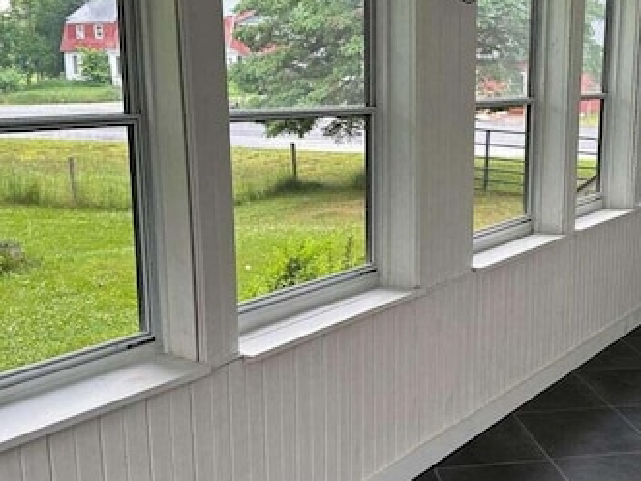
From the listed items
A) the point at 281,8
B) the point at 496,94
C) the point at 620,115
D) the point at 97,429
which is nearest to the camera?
the point at 97,429

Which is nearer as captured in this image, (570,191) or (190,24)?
(190,24)

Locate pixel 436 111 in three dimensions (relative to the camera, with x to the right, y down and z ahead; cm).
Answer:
(42, -47, 307)

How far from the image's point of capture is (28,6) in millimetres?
2020

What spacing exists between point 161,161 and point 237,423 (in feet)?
2.52

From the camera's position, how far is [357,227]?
3077 millimetres

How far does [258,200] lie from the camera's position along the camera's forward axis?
2.65 meters

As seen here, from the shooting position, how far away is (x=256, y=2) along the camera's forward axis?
2570 millimetres

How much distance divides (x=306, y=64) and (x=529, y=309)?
1.72 metres

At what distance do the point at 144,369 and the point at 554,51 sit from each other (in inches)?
98.0

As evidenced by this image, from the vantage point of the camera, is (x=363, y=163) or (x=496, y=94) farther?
(x=496, y=94)

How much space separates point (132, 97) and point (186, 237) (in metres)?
0.38

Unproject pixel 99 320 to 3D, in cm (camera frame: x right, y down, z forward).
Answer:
(-56, 21, 228)

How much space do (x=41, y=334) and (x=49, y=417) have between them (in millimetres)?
226

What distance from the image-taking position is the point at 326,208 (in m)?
2.93

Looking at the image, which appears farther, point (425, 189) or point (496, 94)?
point (496, 94)

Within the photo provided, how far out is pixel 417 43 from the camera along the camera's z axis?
9.62 feet

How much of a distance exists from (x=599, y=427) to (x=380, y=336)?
1.34 m

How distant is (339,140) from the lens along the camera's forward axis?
2.92 meters

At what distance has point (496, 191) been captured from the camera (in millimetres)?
3772

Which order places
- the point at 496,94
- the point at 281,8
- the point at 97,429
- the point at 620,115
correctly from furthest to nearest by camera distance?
1. the point at 620,115
2. the point at 496,94
3. the point at 281,8
4. the point at 97,429

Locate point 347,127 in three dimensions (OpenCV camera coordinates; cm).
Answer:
(10, -39, 294)

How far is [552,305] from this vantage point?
13.3 ft
